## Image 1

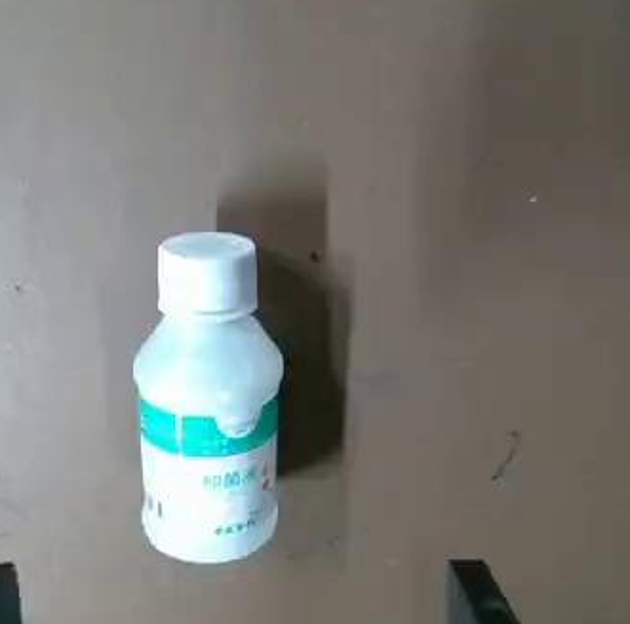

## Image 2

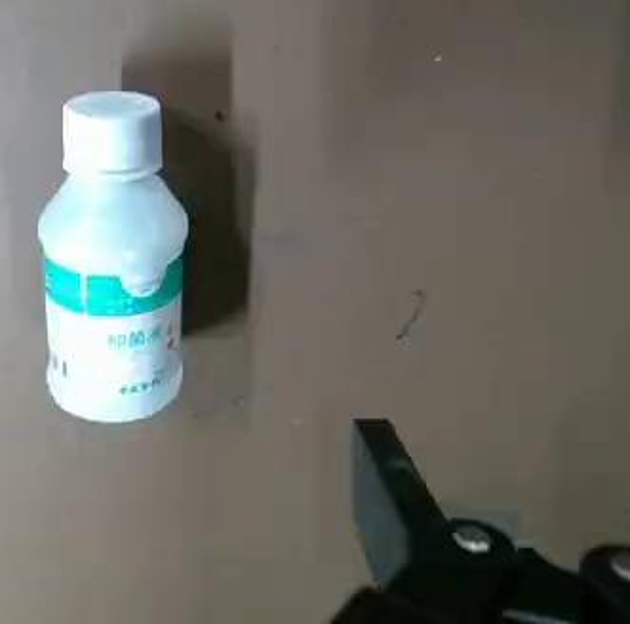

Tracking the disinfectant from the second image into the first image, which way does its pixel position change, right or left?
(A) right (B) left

A

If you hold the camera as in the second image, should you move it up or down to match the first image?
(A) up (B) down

A

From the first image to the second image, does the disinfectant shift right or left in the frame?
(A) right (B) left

B

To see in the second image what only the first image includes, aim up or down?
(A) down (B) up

B

